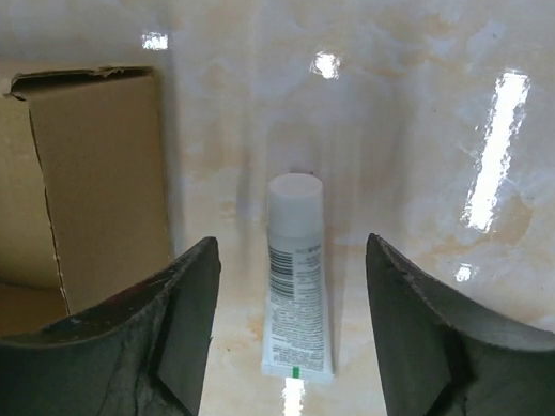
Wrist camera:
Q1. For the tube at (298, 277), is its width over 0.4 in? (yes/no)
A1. Yes.

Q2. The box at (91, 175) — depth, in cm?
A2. About 12.3 cm.

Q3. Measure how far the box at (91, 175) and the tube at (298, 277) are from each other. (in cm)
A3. Approximately 8.1 cm.

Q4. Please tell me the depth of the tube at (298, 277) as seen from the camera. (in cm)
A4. I'd say 16.1 cm.

